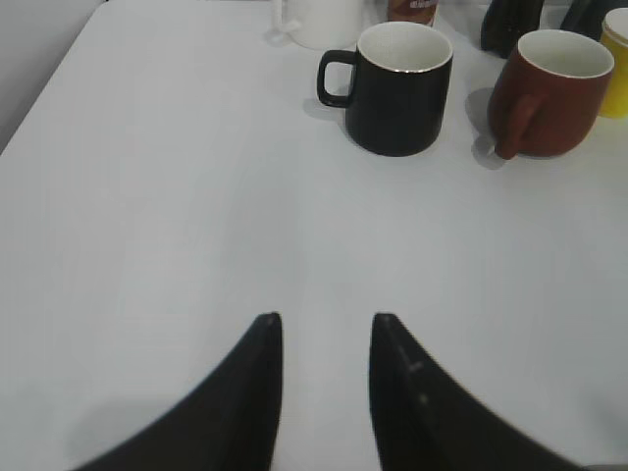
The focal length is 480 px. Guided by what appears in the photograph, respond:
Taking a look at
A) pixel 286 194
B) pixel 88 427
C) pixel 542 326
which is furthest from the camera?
pixel 286 194

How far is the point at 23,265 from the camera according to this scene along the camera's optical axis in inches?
13.65

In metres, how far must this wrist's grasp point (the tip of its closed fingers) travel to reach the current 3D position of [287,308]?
0.209

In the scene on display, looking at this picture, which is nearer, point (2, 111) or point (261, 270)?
point (261, 270)

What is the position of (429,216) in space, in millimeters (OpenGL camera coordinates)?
(92, 2, -385)

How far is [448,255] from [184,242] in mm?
197

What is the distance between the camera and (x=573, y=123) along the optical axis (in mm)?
404

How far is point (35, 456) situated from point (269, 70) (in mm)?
409

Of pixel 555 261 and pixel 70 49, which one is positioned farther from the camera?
pixel 70 49

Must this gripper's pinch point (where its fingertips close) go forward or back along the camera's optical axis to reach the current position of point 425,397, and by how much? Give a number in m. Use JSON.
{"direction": "back", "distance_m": 0.040}

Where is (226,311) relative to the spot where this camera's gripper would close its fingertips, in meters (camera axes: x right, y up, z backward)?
(-0.062, -0.026, -0.204)

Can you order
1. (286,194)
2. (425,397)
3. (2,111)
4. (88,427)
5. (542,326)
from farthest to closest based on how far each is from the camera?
(2,111)
(286,194)
(542,326)
(88,427)
(425,397)

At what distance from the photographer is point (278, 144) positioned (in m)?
0.443

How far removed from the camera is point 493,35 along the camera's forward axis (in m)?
0.544

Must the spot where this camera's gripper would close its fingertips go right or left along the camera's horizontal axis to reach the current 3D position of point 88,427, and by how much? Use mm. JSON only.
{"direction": "left", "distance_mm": 129}

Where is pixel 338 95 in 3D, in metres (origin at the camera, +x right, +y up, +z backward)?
(0.025, 0.128, -0.499)

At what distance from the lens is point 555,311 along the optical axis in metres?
0.328

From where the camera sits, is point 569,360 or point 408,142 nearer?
point 569,360

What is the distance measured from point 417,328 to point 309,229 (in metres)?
0.111

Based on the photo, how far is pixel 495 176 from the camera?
1.374 feet

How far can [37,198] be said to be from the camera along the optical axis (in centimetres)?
39.2

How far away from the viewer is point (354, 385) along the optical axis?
0.291m

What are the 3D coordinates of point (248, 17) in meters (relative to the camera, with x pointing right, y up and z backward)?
(-0.082, 0.255, -0.612)

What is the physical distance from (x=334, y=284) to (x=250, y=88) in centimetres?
25.8

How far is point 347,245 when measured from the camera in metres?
0.364

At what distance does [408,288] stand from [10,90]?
48.1 cm

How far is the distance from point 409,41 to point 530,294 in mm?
242
